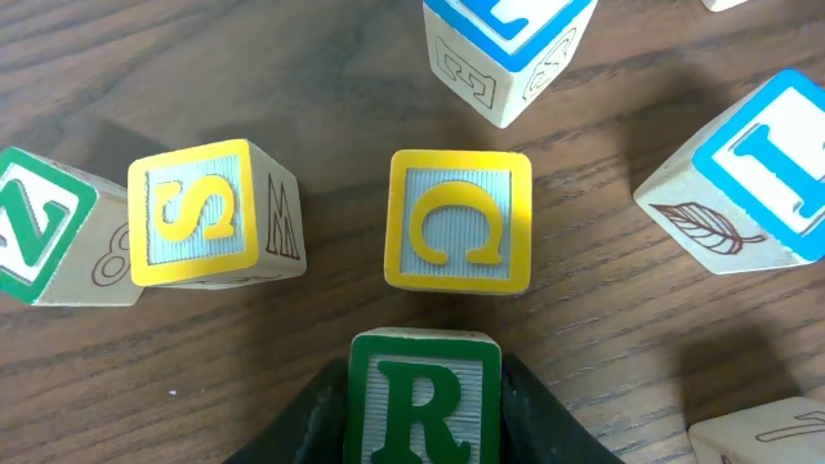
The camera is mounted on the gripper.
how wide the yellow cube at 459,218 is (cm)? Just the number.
2.9
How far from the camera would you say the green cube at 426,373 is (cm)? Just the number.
8.1
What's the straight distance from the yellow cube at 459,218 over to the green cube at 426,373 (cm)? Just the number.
3.2
